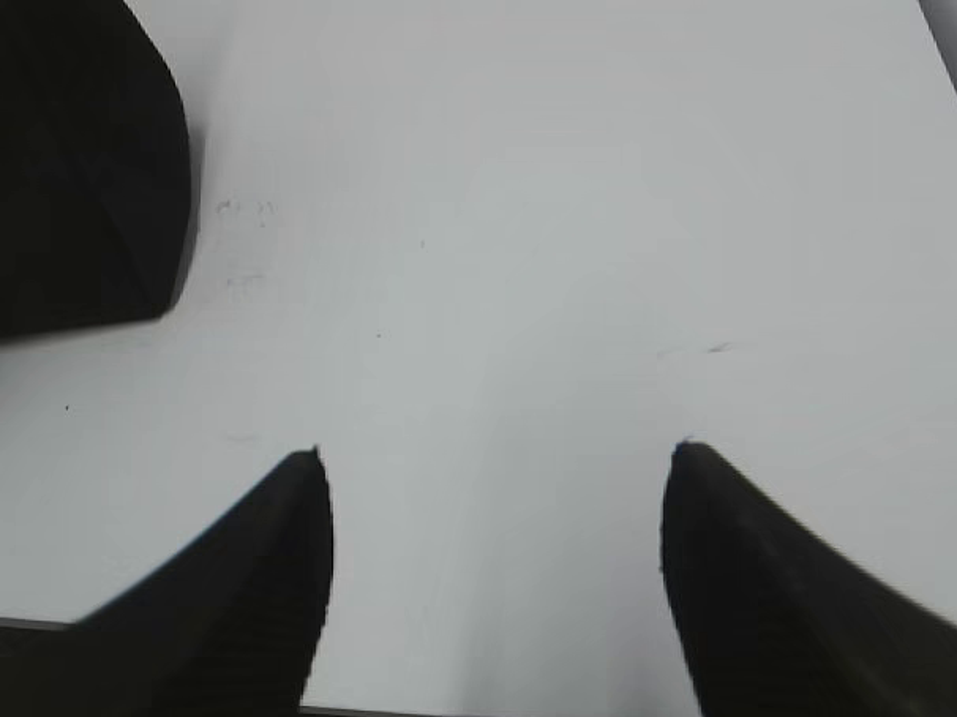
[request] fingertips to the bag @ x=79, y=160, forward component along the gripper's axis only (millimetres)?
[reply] Approx. 238 mm
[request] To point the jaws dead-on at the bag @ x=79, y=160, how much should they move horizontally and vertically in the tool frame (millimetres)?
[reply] 173 mm left, 10 mm up
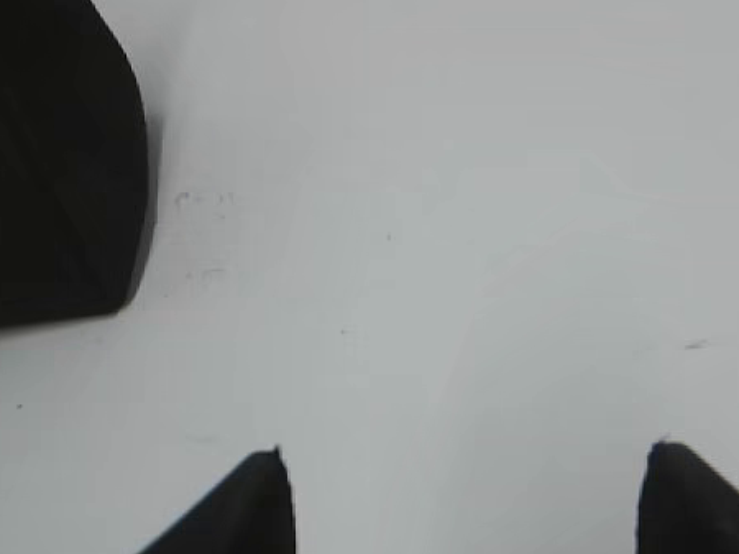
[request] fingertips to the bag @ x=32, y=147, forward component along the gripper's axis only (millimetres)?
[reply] Approx. 238 mm
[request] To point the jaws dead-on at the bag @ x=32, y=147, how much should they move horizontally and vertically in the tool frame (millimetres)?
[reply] 173 mm left, 11 mm up
